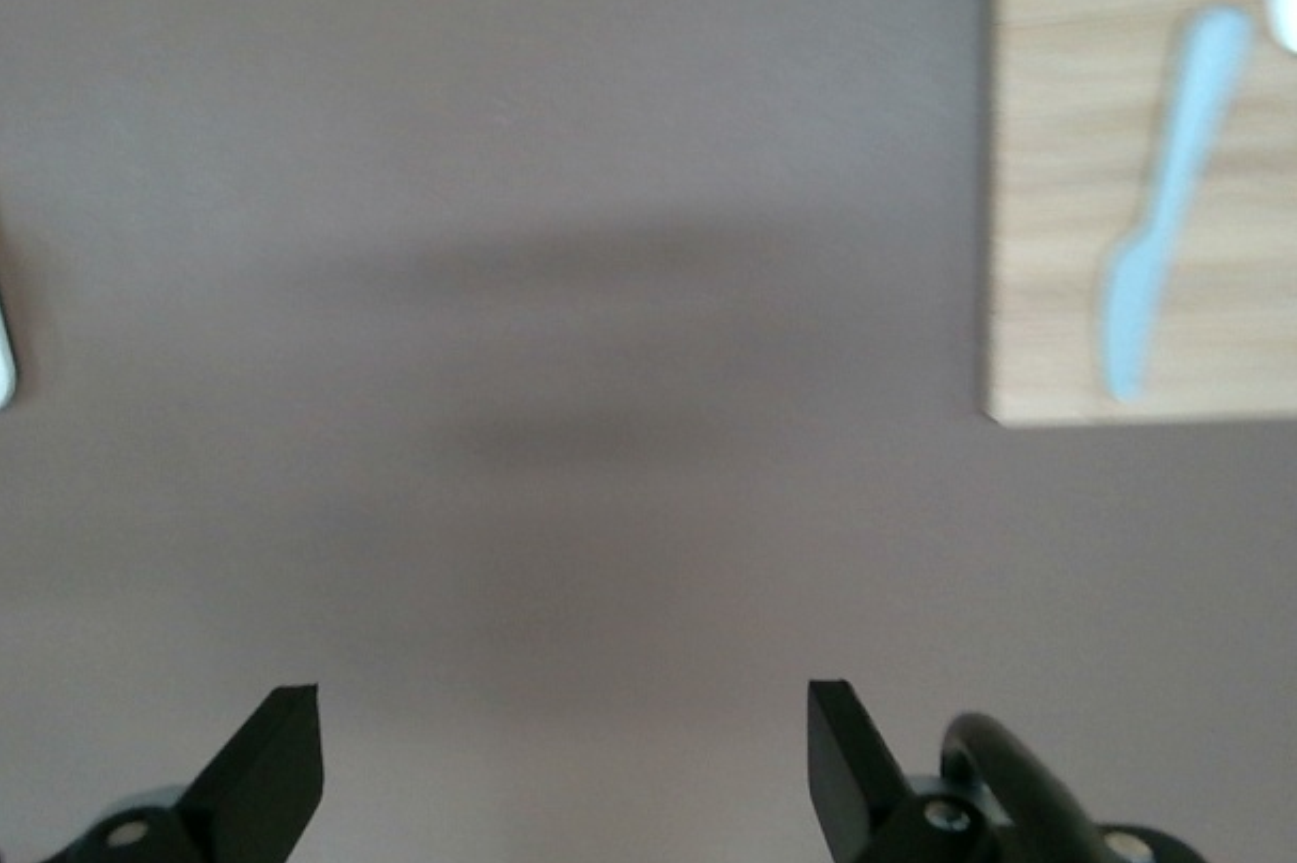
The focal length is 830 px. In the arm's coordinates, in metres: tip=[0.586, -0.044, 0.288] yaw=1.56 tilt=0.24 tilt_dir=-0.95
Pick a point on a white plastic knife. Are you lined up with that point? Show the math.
White plastic knife: at (1133, 293)
Spot straight below the gripper: (695, 370)
Offset right in the picture ≈ 0.206 m
Offset up in the picture ≈ 0.044 m
Picture right, in the arm's axes = (cos(yaw), sin(yaw)) = (cos(1.56), sin(1.56)) = (0.011, 1.000)
Picture up, in the arm's axes = (-sin(yaw), cos(yaw)) = (-1.000, 0.011)
Move = offset right · picture right + offset up · picture up = 0.206 · (0.011, 1.000) + 0.044 · (-1.000, 0.011) = (-0.042, 0.206) m
Goal = tip + move = (0.586, -0.044) + (-0.042, 0.206) = (0.544, 0.162) m
Distance to move = √((-0.042)² + 0.206²) = 0.210 m
Lined up (within 0.02 m)? 0.210 ≥ 0.02, so no
